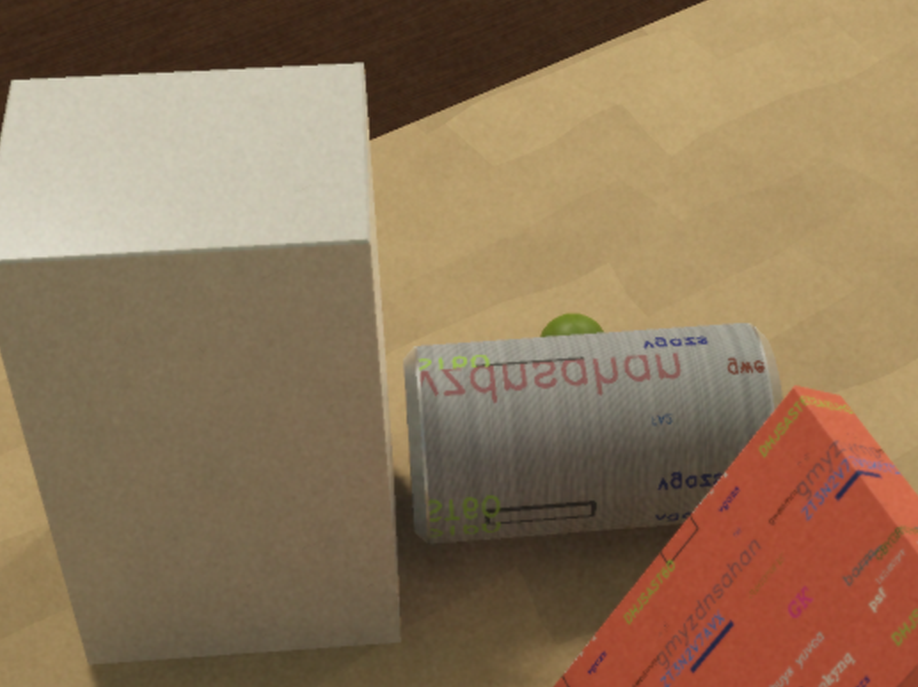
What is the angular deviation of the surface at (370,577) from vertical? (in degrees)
0°.
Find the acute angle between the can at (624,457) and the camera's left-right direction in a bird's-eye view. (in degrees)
4°.
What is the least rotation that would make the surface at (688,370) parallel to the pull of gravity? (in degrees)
82°.
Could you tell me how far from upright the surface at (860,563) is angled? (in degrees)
35°.
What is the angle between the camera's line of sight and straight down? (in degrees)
44°.
